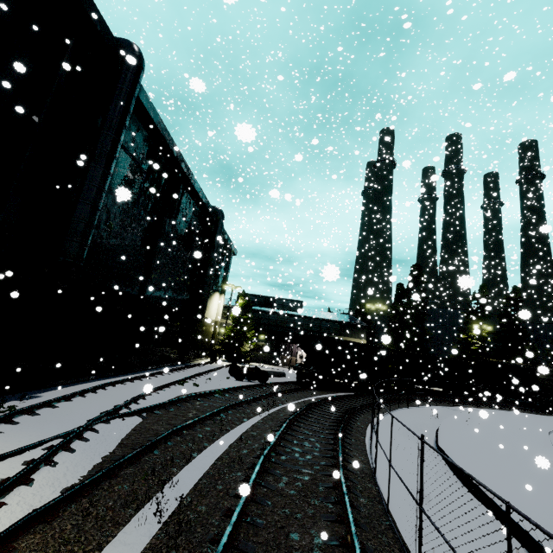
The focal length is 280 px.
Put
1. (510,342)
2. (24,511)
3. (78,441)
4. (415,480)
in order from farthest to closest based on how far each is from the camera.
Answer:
(510,342) → (415,480) → (78,441) → (24,511)

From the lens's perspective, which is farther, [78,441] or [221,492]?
[78,441]

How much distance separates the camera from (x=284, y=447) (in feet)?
29.4

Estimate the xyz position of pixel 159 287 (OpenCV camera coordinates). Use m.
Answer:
(-9.22, 0.85, 21.78)

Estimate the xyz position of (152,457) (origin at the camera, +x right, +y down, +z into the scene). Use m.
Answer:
(-3.12, 4.55, 6.95)

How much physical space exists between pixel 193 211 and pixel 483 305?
42.4 metres

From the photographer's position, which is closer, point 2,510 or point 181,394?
point 2,510

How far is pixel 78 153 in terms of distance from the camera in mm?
12734

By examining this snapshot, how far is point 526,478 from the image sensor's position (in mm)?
9398

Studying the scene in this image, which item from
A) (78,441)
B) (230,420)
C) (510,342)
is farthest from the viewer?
(510,342)

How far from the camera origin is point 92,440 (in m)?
7.24

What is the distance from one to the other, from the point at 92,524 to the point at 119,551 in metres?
0.71

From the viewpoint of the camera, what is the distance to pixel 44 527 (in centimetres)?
421

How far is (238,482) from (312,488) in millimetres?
1803

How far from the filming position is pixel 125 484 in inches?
224

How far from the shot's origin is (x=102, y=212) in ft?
48.3

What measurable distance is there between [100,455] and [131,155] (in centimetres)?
1577

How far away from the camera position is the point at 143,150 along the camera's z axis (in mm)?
17469

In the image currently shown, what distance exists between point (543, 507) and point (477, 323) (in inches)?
1568

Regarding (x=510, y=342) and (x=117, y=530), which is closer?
(x=117, y=530)

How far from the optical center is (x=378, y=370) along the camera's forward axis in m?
28.1

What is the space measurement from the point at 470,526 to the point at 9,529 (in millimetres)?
8738

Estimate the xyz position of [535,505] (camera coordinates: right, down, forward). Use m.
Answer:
(6.99, 6.18, 7.47)
